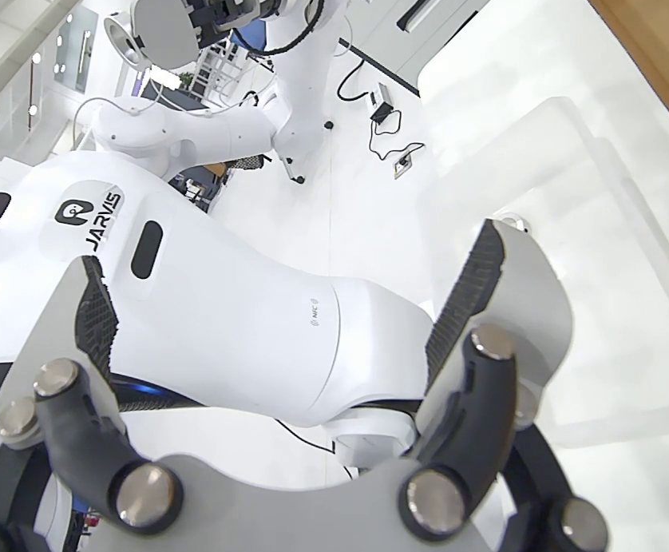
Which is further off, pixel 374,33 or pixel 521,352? pixel 374,33
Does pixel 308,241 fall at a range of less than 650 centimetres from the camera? yes
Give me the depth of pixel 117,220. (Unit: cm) 36 centimetres
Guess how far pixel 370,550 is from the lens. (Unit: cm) 6 centimetres
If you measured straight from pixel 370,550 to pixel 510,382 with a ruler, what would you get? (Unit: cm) 4 centimetres
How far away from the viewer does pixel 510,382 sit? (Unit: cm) 7 centimetres
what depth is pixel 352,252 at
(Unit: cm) 216 centimetres
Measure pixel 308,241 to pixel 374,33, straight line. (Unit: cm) 185 centimetres
